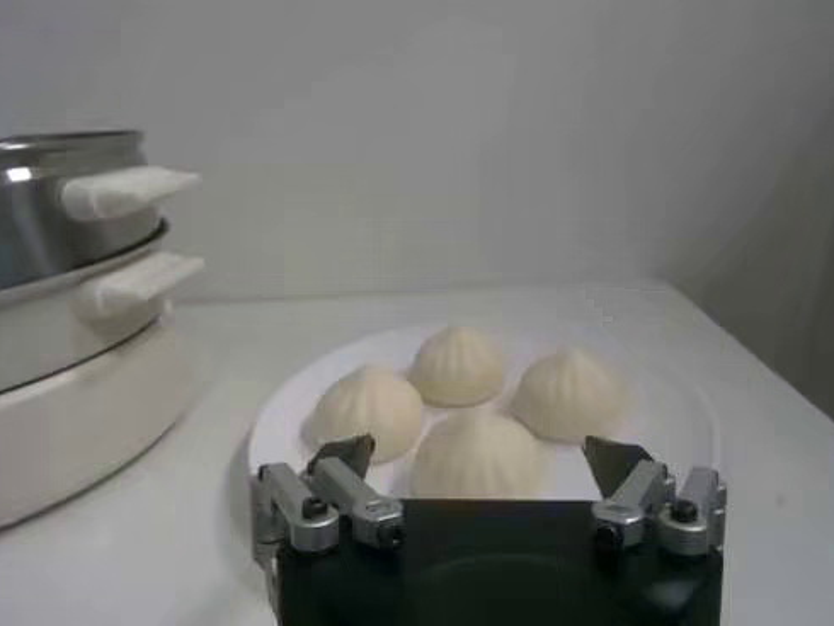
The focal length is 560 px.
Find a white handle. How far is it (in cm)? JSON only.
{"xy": [113, 194], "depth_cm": 32.1}
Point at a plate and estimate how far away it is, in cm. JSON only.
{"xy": [669, 422], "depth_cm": 39.8}
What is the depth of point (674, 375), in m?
0.442
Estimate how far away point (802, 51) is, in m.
0.662
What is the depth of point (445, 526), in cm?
15.3
